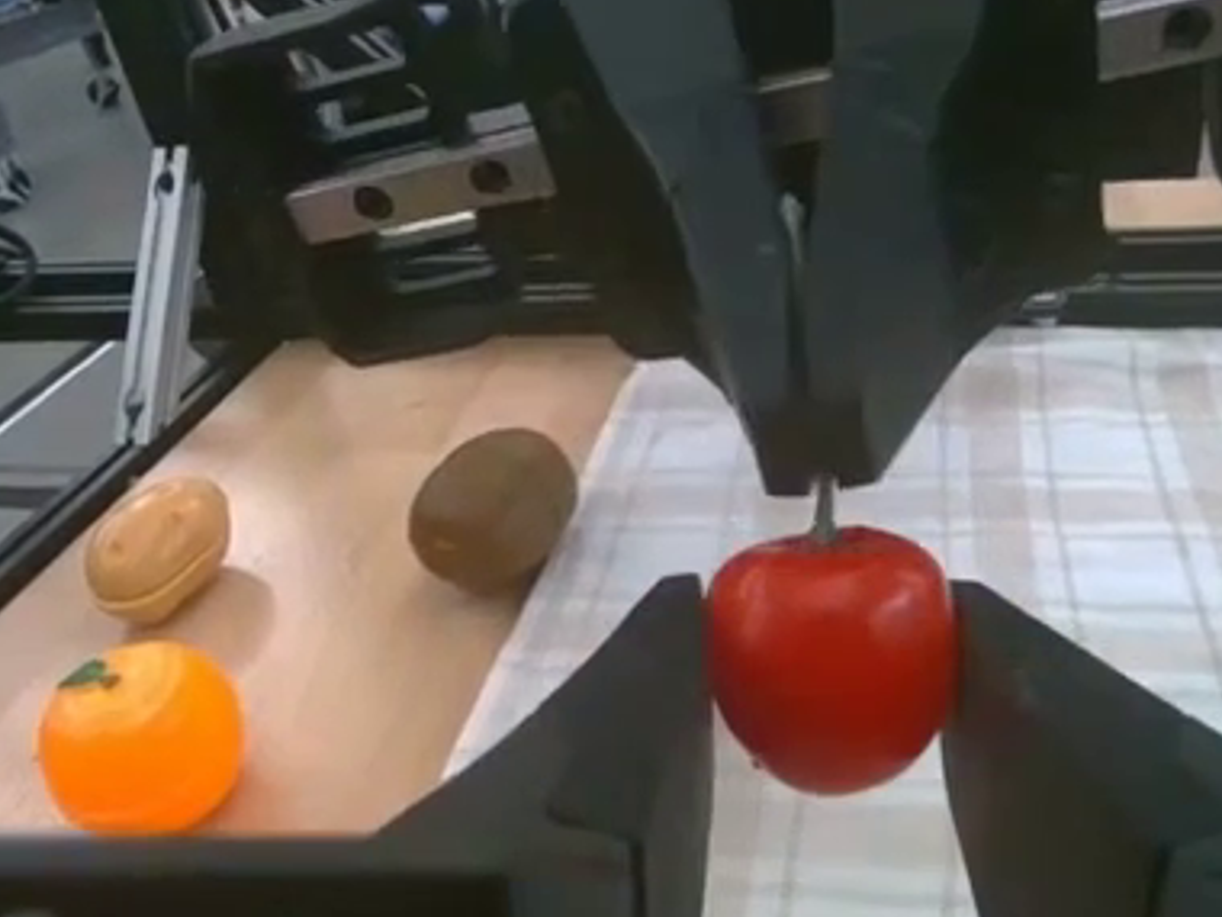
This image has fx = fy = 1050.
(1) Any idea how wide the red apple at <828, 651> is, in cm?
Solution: around 2.3 cm
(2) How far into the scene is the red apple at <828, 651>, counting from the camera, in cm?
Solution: around 8.9 cm
